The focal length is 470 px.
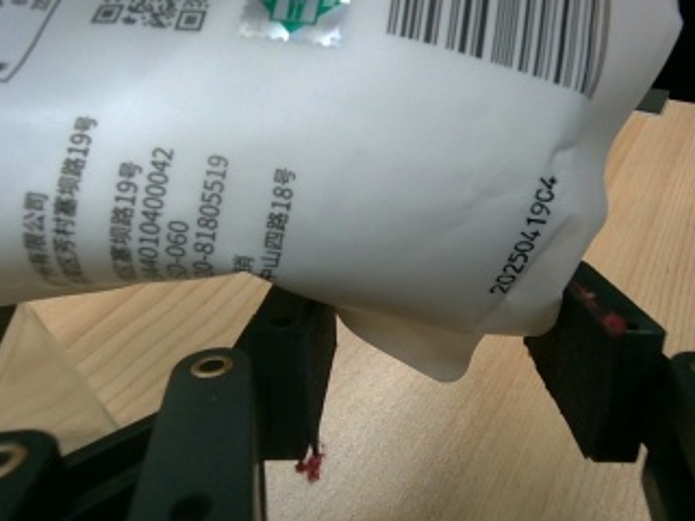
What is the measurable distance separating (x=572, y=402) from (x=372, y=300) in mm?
41

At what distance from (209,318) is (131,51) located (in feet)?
0.531

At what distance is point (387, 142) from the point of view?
5.3 cm

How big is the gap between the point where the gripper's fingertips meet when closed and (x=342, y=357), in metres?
0.076

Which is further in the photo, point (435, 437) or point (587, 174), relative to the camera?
point (435, 437)

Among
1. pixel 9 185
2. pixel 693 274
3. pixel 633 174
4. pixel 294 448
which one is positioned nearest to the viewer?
pixel 9 185

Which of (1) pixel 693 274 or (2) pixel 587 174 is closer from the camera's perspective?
(2) pixel 587 174

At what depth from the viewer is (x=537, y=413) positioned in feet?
0.501

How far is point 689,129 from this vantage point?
0.294 metres

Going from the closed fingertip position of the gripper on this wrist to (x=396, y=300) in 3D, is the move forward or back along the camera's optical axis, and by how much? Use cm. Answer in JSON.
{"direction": "back", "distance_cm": 5.0}

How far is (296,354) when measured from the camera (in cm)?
6.6

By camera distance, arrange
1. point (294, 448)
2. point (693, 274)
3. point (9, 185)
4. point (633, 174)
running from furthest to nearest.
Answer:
point (633, 174) → point (693, 274) → point (294, 448) → point (9, 185)

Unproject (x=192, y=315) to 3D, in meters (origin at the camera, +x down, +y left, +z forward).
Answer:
(0.024, 0.065, 0.206)

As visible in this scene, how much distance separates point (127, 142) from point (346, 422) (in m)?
0.128

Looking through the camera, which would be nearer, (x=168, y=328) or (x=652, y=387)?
(x=652, y=387)

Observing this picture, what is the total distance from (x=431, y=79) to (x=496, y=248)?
0.87 inches

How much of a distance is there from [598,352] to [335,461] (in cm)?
10.4

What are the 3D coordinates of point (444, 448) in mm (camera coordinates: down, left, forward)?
(60, -31, 147)

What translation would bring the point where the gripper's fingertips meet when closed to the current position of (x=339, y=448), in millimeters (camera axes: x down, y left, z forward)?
(53, 21, 39)

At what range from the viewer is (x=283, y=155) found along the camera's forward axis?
0.052 m

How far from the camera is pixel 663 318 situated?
17.8 centimetres

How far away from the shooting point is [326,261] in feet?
0.186

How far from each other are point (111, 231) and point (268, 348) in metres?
0.026

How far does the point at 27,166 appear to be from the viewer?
0.164 feet

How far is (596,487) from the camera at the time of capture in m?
0.133

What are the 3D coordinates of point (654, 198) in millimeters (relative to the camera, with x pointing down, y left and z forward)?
(-33, -166, 241)

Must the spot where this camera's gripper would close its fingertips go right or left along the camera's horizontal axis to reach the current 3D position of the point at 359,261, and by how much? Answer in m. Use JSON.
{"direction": "left", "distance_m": 0.018}
